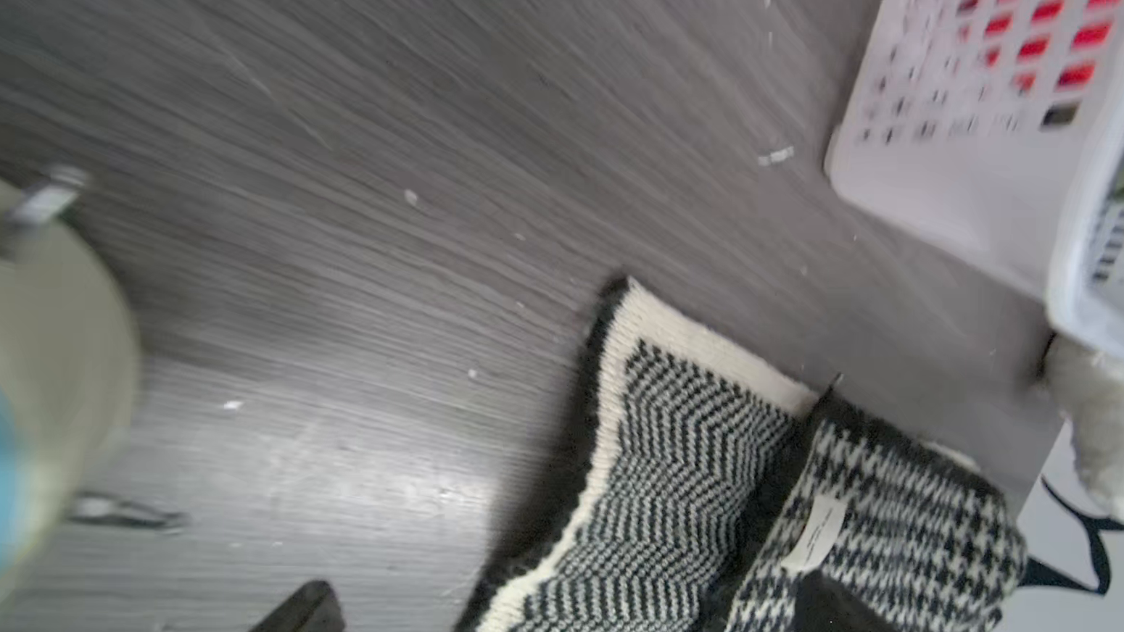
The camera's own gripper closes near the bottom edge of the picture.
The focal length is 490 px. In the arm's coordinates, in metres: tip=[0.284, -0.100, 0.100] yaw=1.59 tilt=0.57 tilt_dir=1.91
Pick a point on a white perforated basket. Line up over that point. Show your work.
White perforated basket: pixel (1030, 11)
Going straight down, the gripper lands at: (424, 430)
Gap right in the picture ≈ 0.180 m
Gap up in the picture ≈ 0.123 m
Picture right, in the arm's axes = (cos(yaw), sin(yaw)) = (cos(1.59), sin(1.59)) = (-0.019, 1.000)
Picture up, in the arm's axes = (-sin(yaw), cos(yaw)) = (-1.000, -0.019)
Move = gap right · picture right + gap up · picture up = 0.180 · (-0.019, 1.000) + 0.123 · (-1.000, -0.019) = (-0.126, 0.178) m
Goal = tip + move = (0.284, -0.100) + (-0.126, 0.178) = (0.158, 0.078) m
Distance to move = √((-0.126)² + 0.178²) = 0.218 m
Lined up already (within 0.02 m)? 0.218 ≥ 0.02, so no
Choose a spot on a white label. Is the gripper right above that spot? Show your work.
White label: pixel (827, 512)
Going straight down, the gripper lands at: (424, 430)
Gap right in the picture ≈ 0.219 m
Gap up in the picture ≈ -0.098 m
Picture right, in the arm's axes = (cos(yaw), sin(yaw)) = (cos(1.59), sin(1.59)) = (-0.019, 1.000)
Picture up, in the arm's axes = (-sin(yaw), cos(yaw)) = (-1.000, -0.019)
Move = gap right · picture right + gap up · picture up = 0.219 · (-0.019, 1.000) + (-0.098) · (-1.000, -0.019) = (0.094, 0.221) m
Goal = tip + move = (0.284, -0.100) + (0.094, 0.221) = (0.378, 0.121) m
Distance to move = √(0.094² + 0.221²) = 0.240 m
Lined up (within 0.02 m)? 0.240 ≥ 0.02, so no
